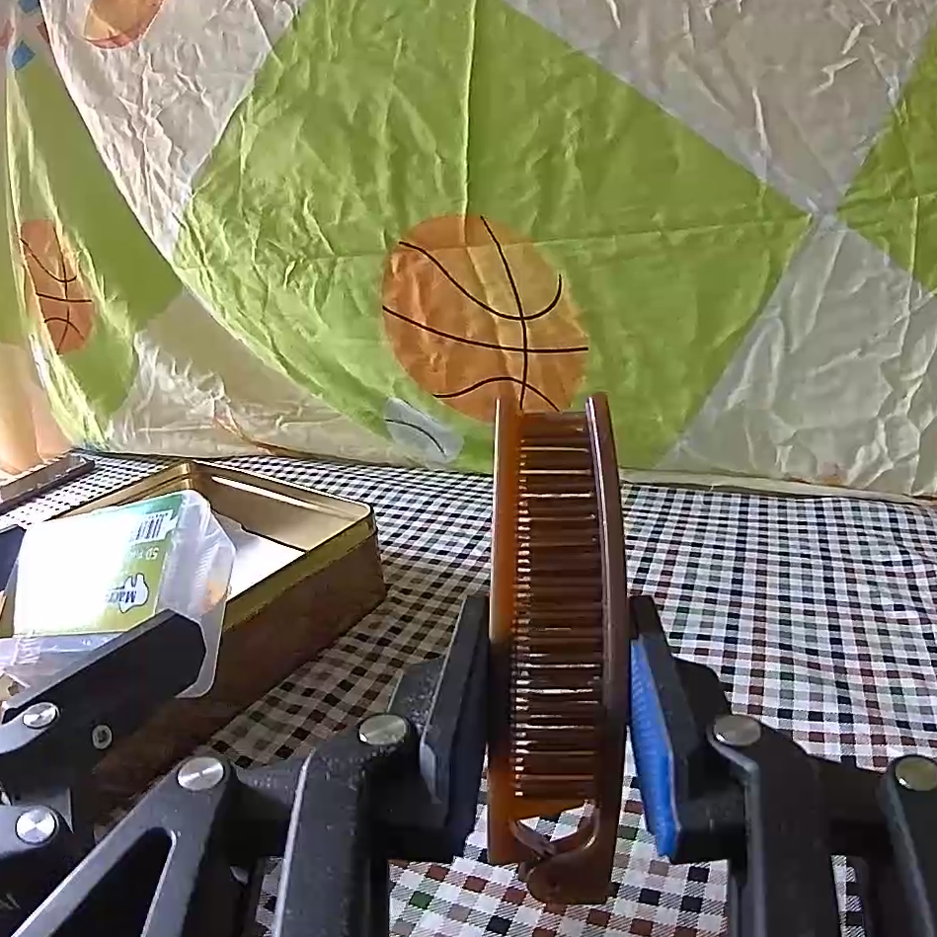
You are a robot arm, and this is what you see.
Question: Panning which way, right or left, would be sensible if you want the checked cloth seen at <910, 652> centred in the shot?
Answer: right

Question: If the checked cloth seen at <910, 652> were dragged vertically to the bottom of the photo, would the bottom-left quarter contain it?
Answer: no

